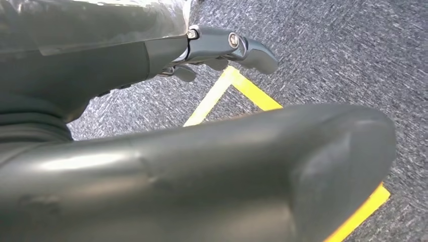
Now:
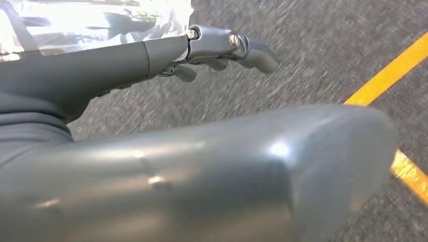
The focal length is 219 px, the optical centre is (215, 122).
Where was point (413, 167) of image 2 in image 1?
hidden
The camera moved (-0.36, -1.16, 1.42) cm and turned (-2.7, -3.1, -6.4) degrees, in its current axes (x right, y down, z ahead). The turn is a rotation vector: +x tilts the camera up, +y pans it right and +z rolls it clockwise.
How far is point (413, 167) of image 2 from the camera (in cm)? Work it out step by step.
Match in image 1: hidden, so can't triangulate
Depth by eye ~ 50.3 cm
